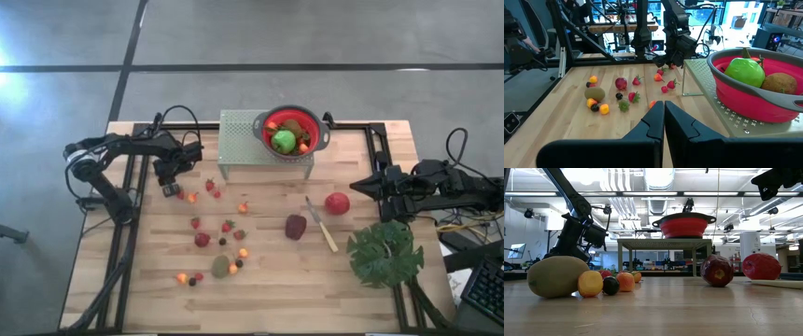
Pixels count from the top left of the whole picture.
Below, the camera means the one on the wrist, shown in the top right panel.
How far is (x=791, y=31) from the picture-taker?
2.824 metres

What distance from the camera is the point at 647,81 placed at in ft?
2.120

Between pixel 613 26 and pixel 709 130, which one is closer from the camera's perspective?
pixel 709 130

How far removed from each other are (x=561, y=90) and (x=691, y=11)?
3620 millimetres

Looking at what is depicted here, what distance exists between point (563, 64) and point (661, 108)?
2.474 feet

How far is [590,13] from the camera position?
72.47 inches

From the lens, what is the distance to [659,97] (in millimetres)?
551

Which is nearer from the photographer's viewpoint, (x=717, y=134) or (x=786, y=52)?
(x=717, y=134)

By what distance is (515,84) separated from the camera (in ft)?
2.115

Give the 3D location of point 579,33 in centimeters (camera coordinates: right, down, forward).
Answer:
(-34.1, -23.6, 70.7)

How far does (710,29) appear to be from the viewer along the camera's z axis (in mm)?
3383

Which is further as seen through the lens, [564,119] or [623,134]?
[564,119]

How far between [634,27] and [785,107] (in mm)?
1641

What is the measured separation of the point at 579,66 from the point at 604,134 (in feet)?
1.658

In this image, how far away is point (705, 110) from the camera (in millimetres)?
490

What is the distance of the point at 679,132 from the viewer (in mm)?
67

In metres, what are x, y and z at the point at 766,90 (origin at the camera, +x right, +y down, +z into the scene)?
(0.151, 0.009, 0.200)
